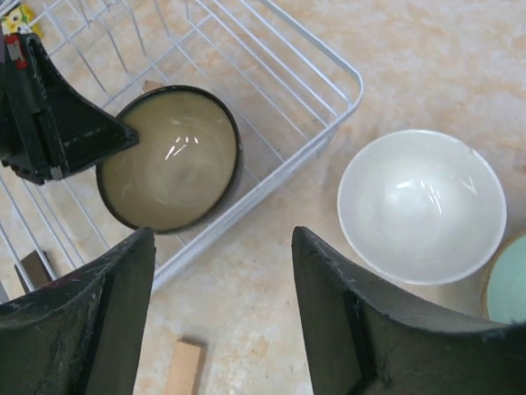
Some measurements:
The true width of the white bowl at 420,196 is 11.6 cm.
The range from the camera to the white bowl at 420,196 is 33.8 cm.
